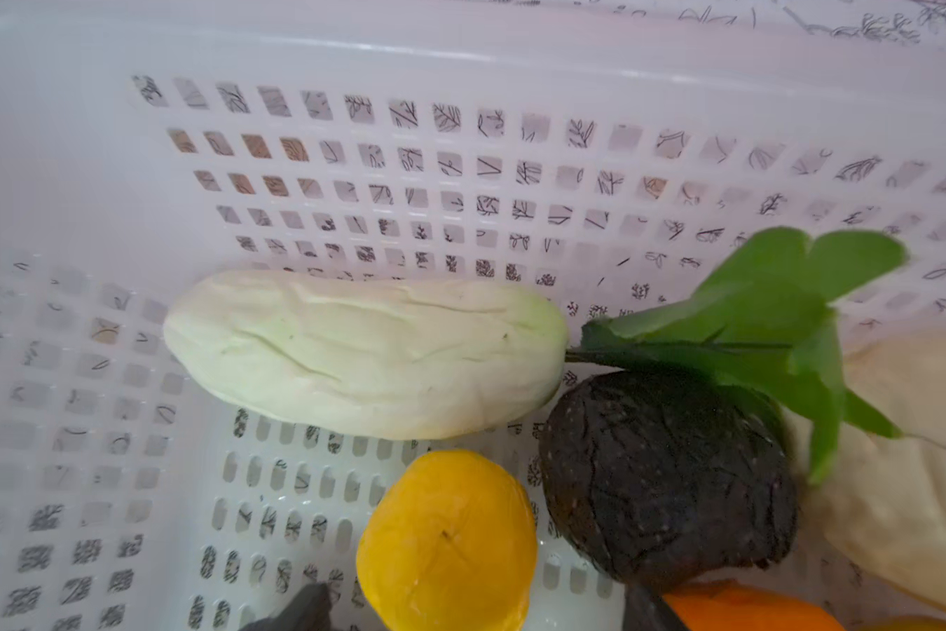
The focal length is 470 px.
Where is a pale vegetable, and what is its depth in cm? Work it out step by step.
Position in the image: (366, 353)
Endpoints: (168, 348), (563, 366)
Span in the image = sqrt((563 - 168)**2 + (366 - 348)**2) = 395 px
Real span ~ 12.4 cm
Depth = focal length * real span / span in the image = 470 * 12.4 / 395 = 14.8 cm
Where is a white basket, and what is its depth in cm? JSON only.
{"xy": [30, 153], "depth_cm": 11.1}
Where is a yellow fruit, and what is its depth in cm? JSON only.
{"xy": [447, 552], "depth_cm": 12.6}
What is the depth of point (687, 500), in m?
0.127
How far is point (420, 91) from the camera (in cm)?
10.7
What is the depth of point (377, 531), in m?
0.132
